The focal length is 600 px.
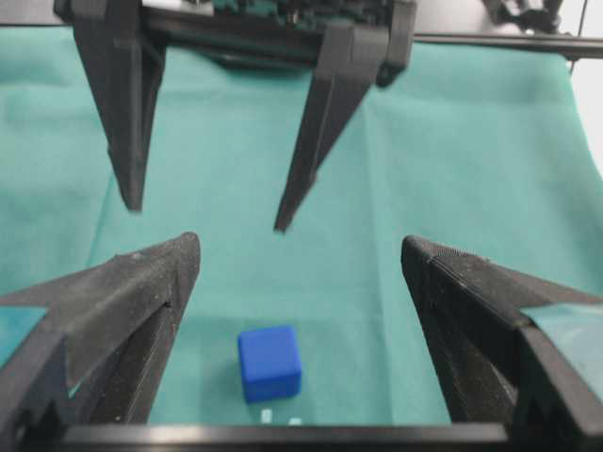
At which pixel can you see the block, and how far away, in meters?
(268, 363), 0.389 meters

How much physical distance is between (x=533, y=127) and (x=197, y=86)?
0.343 m

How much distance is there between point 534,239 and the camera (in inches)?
20.21

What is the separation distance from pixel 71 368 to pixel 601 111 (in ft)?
2.150

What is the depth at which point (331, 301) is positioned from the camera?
1.537 feet

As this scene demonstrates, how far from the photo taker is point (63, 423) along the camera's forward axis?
88 mm

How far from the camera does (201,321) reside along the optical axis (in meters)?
0.454

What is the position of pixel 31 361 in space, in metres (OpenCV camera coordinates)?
(-0.039, 0.021, 0.089)

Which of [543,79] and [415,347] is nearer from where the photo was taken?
[415,347]

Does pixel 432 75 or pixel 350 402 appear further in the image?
pixel 432 75

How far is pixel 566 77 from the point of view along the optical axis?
0.648 meters

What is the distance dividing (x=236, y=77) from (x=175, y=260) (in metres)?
0.510

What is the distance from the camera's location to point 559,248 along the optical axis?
510 mm

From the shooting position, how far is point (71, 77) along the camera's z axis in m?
0.616

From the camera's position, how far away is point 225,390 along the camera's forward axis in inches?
16.60

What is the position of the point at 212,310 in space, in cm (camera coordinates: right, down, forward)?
(-6.0, 6.7, 46.0)

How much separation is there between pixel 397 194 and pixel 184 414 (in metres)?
0.264

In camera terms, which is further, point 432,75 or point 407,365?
point 432,75
